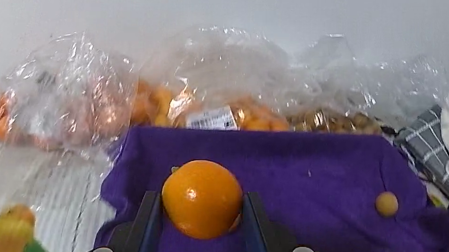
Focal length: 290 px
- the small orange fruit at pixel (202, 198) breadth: 3.2 cm.
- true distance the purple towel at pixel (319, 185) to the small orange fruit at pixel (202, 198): 23.7 cm.
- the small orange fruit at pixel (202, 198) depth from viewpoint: 10.8 cm.
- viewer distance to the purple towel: 30.1 cm.
